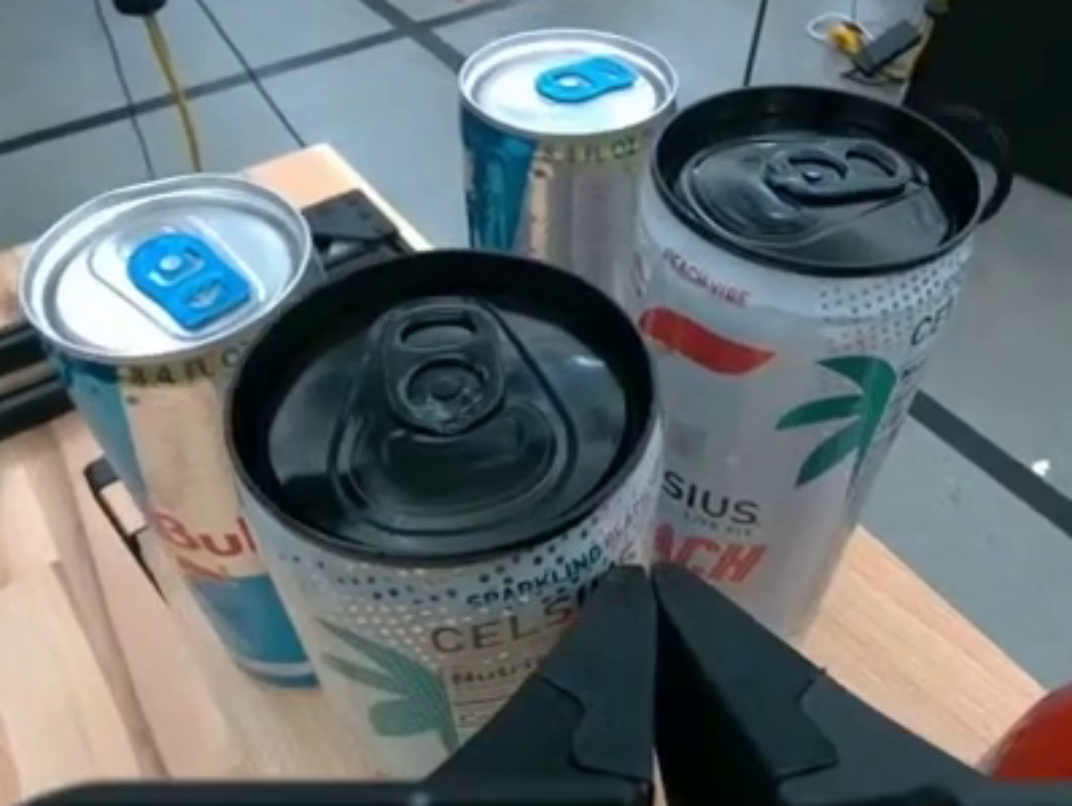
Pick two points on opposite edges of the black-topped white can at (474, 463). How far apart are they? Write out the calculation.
Actual size ≈ 5.6 cm
Opposite edges: (278, 593), (645, 352)
Size in pixels = √((645 - 278)² + (593 - 352)²) = 439 px
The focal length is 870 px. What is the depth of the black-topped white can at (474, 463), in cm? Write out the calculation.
Depth = focal length × actual size / size in pixels = 870 × 5.6 / 439 = 11.1 cm
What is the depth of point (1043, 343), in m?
1.80
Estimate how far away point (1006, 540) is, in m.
1.48
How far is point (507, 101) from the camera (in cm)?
20.3
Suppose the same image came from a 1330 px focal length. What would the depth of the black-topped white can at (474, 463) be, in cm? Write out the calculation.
Depth = focal length × actual size / size in pixels = 1330 × 5.6 / 439 = 17.0 cm
